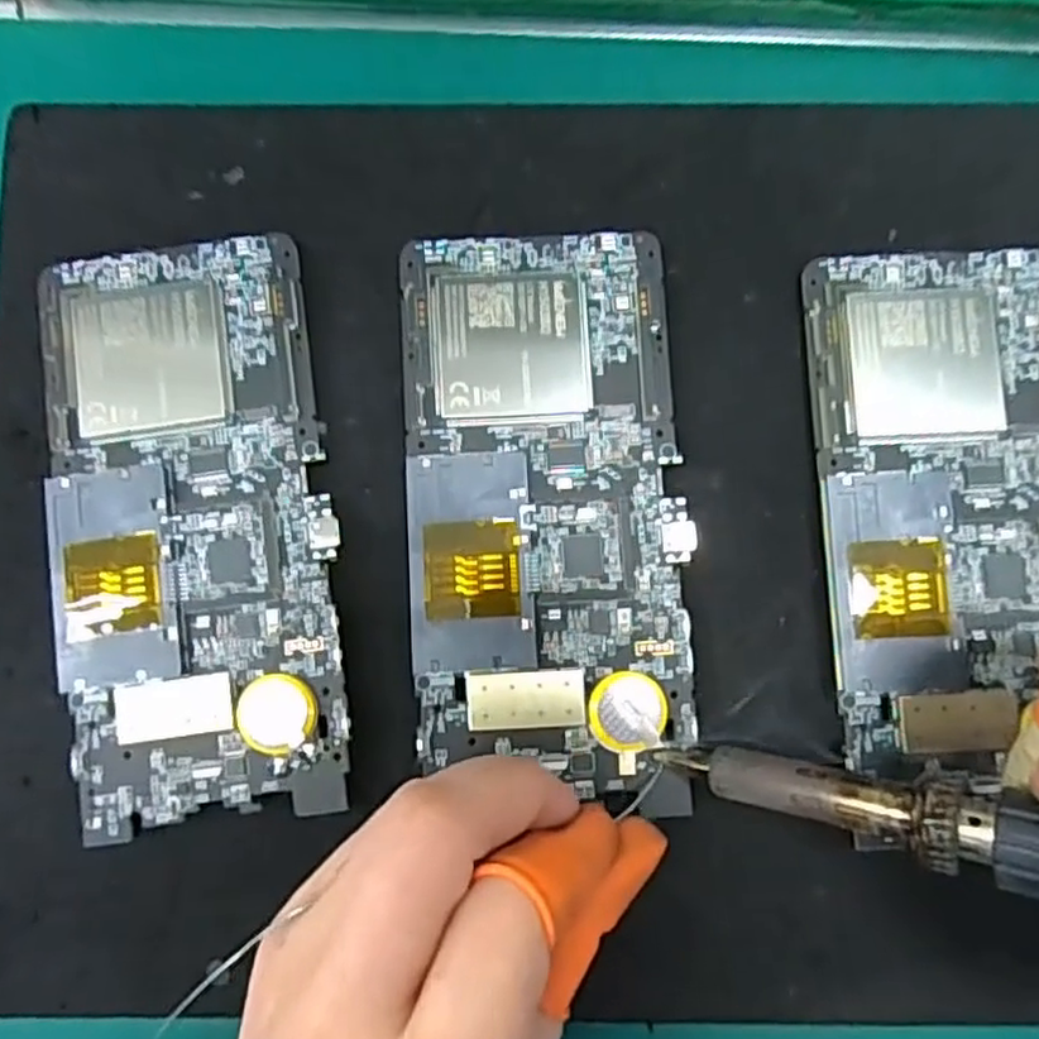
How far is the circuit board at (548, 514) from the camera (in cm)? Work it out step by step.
Endpoints: (566, 234), (585, 797)
Physical size ≈ 15.1 cm
Size in pixels = √((585 − 566)² + (797 − 234)²) = 563 px
Focal length ≈ 830 px
Distance from the camera = focal length × physical size / size in pixels = 830 × 15.1 / 563 = 22.3 cm
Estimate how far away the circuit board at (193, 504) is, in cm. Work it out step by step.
Endpoints: (173, 246), (212, 804)
Physical size ≈ 14.9 cm
Size in pixels = √((212 − 173)² + (804 − 246)²) = 559 px
Distance from the camera = focal length × physical size / size in pixels = 830 × 14.9 / 559 = 22.1 cm
